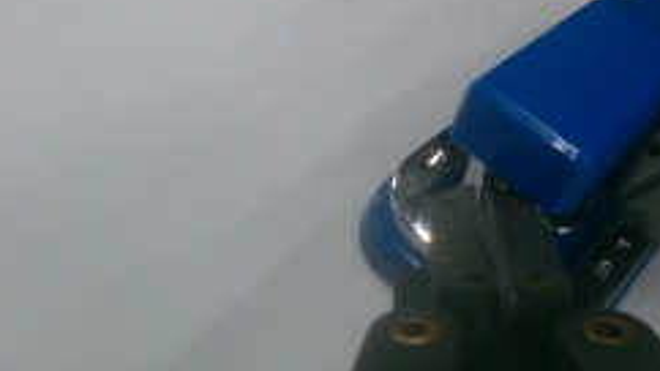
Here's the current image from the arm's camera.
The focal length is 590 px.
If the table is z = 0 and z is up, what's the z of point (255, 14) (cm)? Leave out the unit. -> 0.0
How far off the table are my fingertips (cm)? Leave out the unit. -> 2.4
